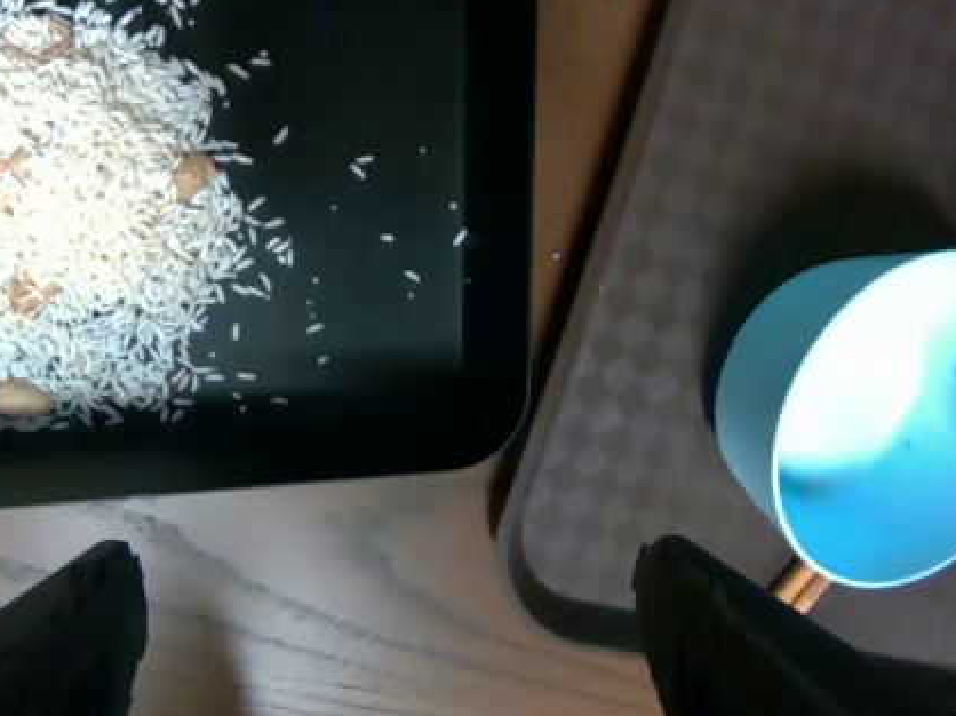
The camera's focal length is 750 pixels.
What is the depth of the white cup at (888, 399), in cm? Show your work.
True span ≈ 11.7 cm
Edge pixels: (888, 257), (888, 586)
Span in the image = 586 − 257 = 329 px
Depth = focal length × true span / span in the image = 750 × 11.7 / 329 = 26.7 cm
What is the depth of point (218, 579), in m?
0.271
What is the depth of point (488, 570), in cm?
29.1
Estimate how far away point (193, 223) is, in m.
0.244
